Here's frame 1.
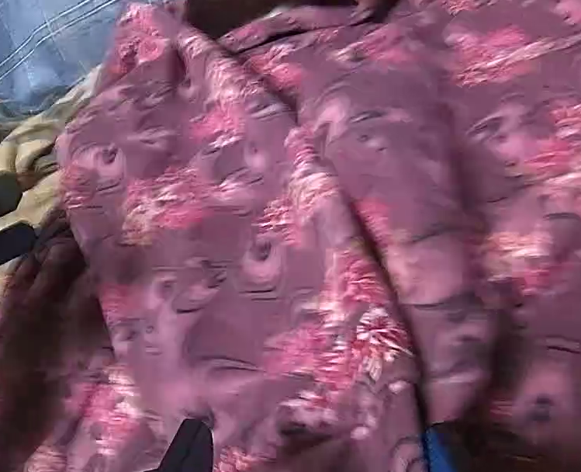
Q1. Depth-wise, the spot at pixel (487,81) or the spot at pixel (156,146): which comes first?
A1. the spot at pixel (487,81)

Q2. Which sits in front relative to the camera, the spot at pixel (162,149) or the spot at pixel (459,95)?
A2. the spot at pixel (459,95)

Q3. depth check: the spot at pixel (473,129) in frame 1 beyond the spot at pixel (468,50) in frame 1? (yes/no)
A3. no

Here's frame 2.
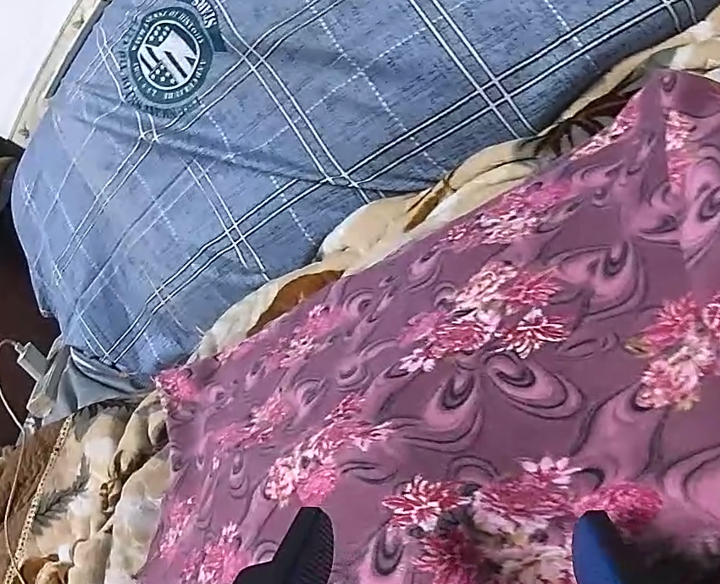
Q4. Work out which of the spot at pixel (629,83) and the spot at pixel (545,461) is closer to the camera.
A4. the spot at pixel (545,461)

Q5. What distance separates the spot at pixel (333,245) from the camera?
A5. 46.7 cm

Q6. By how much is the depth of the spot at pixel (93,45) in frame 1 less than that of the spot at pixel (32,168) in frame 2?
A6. 20.8 cm

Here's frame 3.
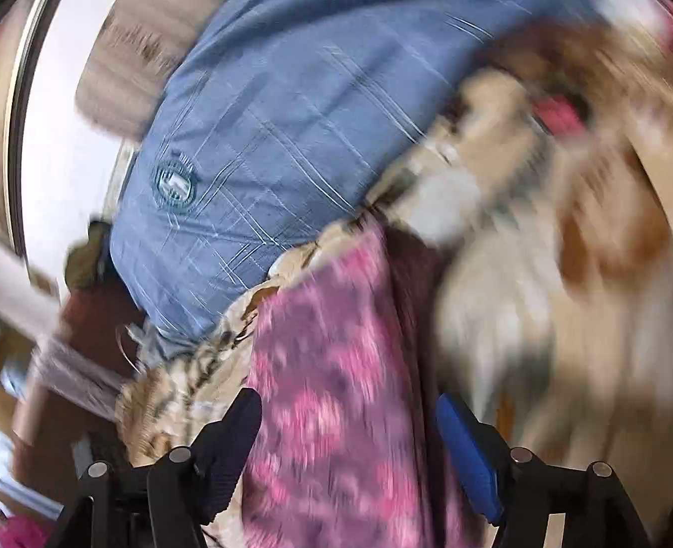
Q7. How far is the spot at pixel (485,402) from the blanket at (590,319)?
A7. 8.4 cm

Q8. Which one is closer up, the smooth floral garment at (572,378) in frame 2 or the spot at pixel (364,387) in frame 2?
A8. the smooth floral garment at (572,378) in frame 2

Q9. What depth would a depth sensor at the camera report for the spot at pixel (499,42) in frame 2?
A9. 34.7 cm

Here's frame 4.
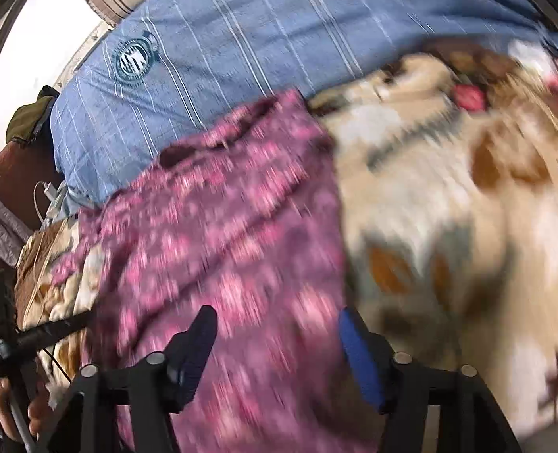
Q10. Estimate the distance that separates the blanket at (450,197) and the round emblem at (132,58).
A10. 60.7 cm

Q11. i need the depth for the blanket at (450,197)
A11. 17.0 cm

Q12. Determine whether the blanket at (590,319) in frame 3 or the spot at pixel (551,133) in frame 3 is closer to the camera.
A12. the blanket at (590,319) in frame 3

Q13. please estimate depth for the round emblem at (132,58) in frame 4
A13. 36.6 cm

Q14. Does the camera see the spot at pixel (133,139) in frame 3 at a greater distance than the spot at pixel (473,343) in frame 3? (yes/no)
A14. yes

